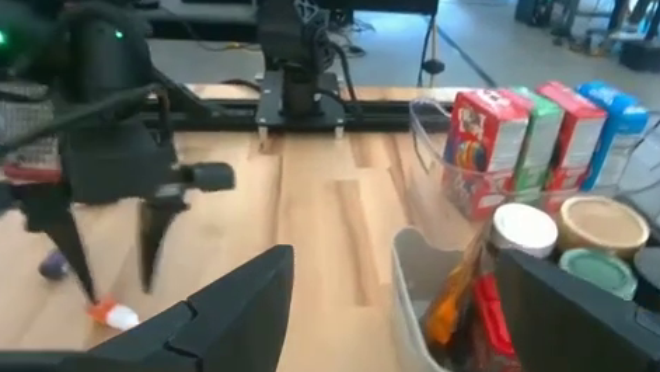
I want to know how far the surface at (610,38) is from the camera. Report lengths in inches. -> 148.3
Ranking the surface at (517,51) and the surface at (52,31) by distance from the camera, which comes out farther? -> surface at (517,51)
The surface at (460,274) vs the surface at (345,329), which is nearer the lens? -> surface at (460,274)
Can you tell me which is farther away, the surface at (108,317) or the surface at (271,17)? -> surface at (271,17)
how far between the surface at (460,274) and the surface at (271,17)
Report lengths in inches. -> 16.1
